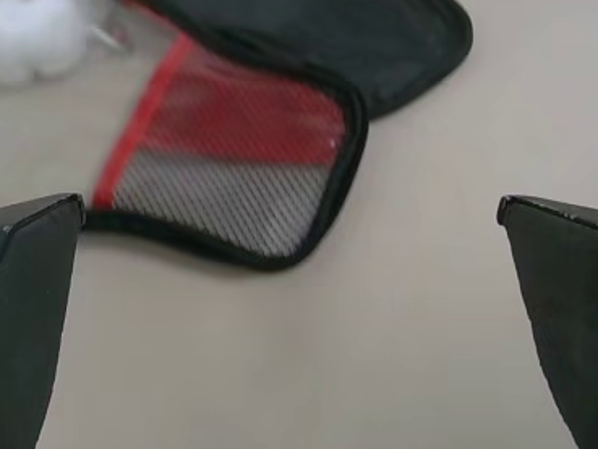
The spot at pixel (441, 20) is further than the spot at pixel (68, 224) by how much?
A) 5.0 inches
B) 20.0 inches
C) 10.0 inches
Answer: C
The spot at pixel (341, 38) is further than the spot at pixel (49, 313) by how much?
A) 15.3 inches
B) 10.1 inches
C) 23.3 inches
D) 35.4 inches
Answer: B
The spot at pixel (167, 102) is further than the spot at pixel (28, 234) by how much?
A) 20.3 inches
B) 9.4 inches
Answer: B
